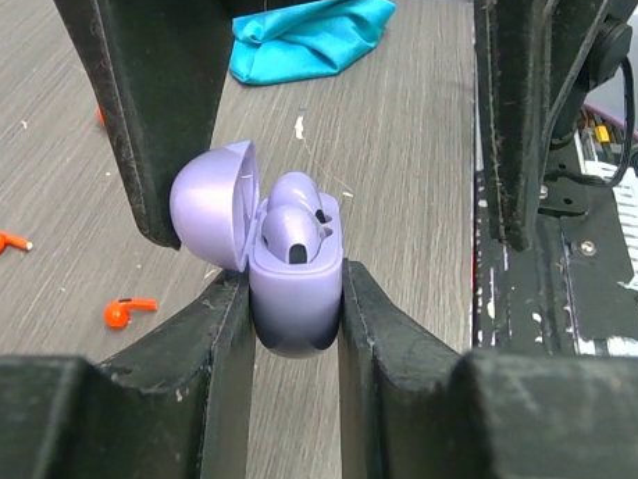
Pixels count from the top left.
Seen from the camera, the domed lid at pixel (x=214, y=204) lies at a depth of 11.1 centimeters.
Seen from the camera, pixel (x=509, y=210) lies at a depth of 9.5 centimeters.
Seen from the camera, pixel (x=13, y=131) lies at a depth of 46.6 centimeters.
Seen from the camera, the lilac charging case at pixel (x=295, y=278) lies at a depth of 10.9 centimeters.
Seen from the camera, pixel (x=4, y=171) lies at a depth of 43.2 centimeters.
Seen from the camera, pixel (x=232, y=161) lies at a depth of 11.9 centimeters.
